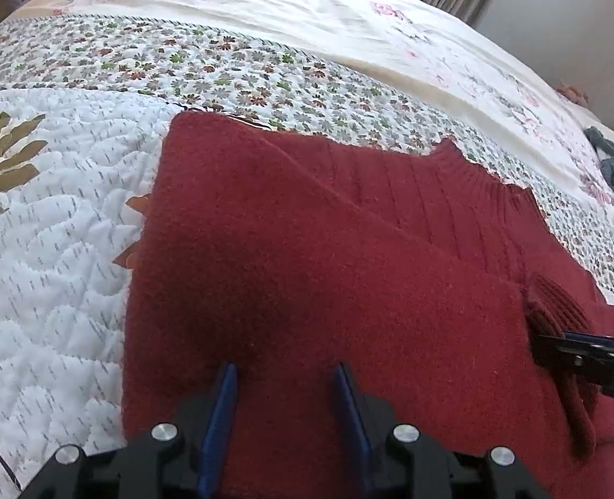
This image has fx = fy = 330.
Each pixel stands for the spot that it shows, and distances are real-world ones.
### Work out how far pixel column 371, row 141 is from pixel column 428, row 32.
62.5 cm

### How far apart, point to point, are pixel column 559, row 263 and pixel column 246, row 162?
30.9 cm

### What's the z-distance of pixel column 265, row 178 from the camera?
14.9 cm

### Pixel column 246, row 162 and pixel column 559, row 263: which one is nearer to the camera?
Pixel column 246, row 162

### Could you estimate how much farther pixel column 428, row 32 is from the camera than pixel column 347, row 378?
52.7 cm

